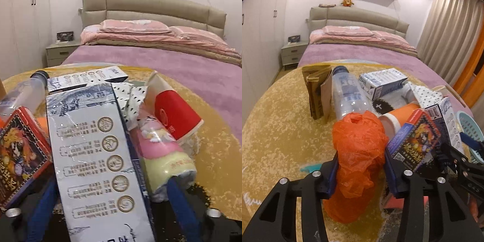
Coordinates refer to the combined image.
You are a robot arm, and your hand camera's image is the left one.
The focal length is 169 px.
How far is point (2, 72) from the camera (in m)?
1.156
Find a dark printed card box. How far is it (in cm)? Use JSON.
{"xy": [16, 156], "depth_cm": 12.7}
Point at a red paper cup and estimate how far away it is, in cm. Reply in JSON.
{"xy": [177, 114], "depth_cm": 15.8}
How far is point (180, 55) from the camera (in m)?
1.252
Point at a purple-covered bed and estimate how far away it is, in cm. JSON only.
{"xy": [183, 68], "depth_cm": 97.9}
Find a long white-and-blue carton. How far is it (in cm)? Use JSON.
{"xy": [101, 166], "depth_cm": 11.0}
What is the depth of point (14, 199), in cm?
12.6
